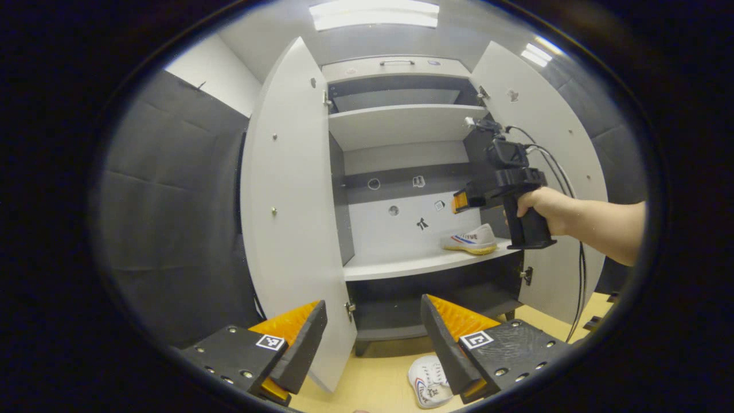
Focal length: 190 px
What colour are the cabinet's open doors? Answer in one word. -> White
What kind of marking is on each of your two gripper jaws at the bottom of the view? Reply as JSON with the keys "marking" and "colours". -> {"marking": "square printed tag", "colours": ["black", "white"]}
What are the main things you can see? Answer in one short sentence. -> I can see an open cabinet, a shoe on its shelf, another shoe on the floor, a hand holding a black gripper device, and my own gripper jaws.
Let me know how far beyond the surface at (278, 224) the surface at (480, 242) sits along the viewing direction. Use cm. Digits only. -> 16.8
